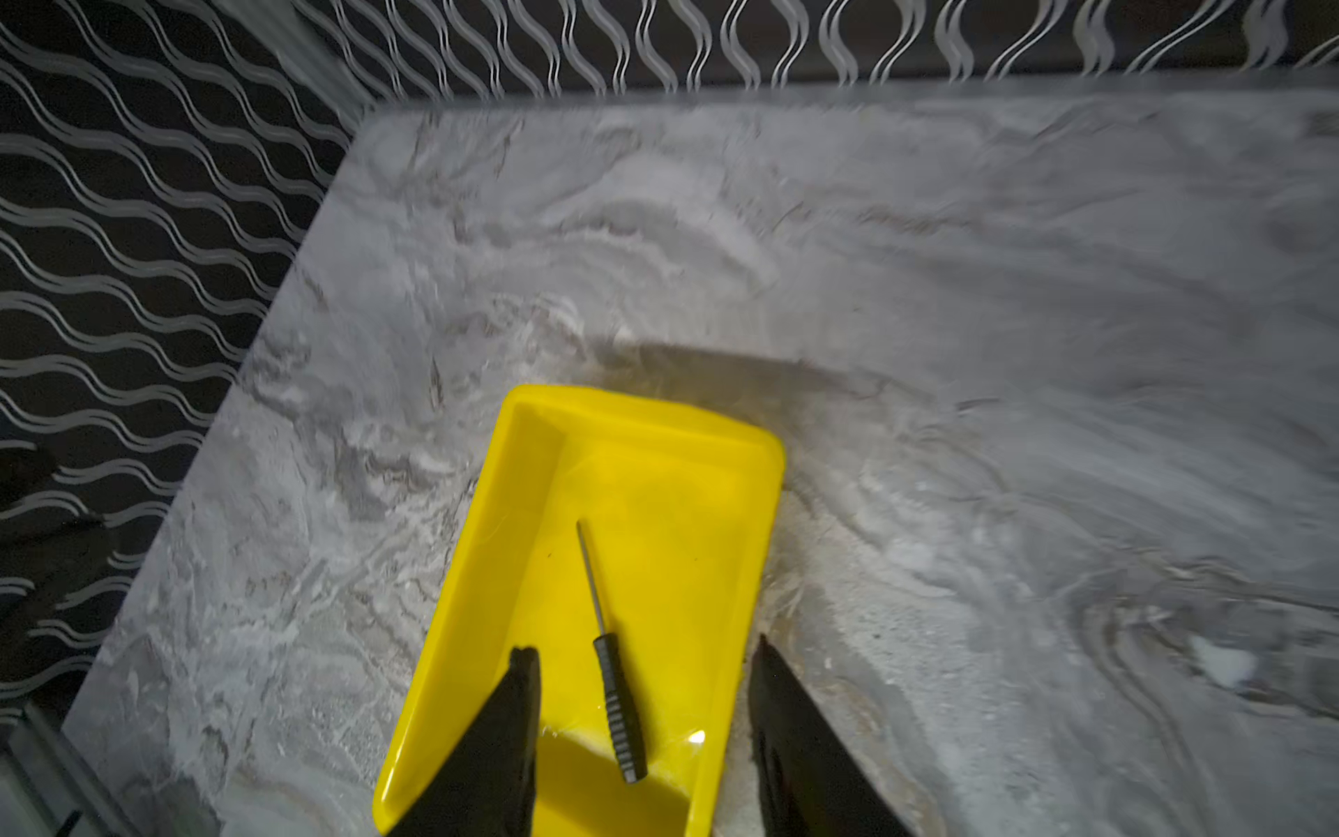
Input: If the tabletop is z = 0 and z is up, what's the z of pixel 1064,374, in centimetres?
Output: 0.0cm.
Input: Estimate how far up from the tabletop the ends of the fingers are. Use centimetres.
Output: 21.3cm.
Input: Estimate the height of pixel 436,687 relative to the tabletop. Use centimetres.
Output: 6.6cm.
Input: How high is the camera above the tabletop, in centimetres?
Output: 31.4cm.
